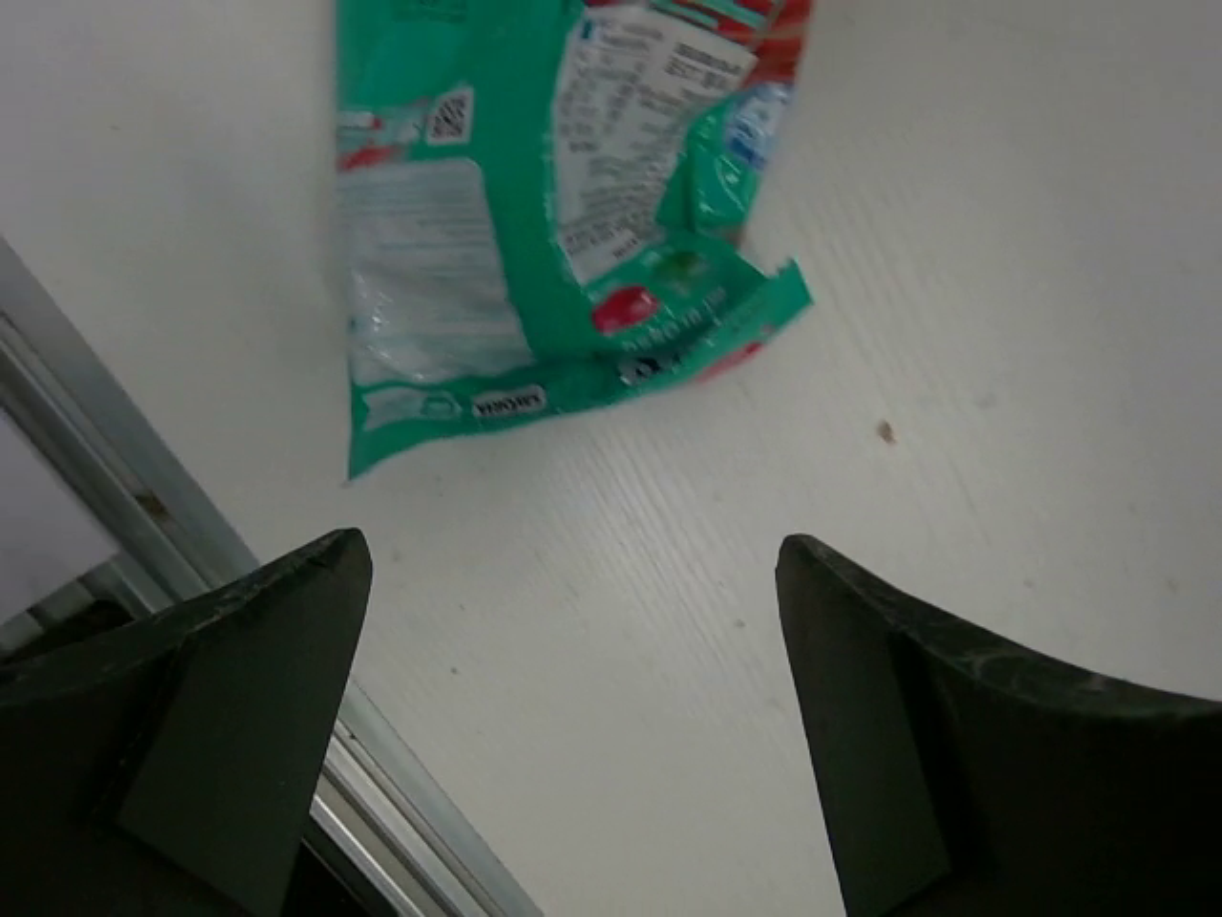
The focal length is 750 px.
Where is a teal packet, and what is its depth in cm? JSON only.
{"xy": [554, 161], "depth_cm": 16.2}
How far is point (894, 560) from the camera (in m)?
0.236
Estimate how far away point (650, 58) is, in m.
0.158
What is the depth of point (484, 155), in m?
0.166
